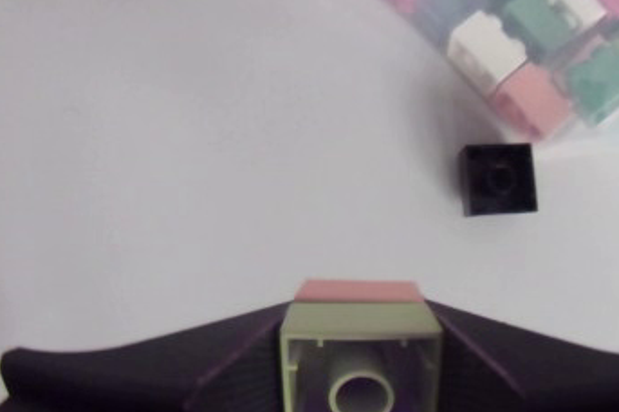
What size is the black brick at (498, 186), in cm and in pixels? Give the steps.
Actual span: about 3.1 cm
Opposite edges: (495, 145), (500, 213)
Span in pixels = sqrt((500 - 495)^2 + (213 - 145)^2) = 68 px
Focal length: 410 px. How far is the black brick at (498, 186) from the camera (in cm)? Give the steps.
Depth = focal length * actual span / span in pixels = 410 * 3.1 / 68 = 18.7 cm
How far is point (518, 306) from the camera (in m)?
0.191
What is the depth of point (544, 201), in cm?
19.4
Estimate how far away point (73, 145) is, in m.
0.212
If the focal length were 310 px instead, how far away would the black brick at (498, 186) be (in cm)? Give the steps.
Depth = focal length * actual span / span in pixels = 310 * 3.1 / 68 = 14.1 cm
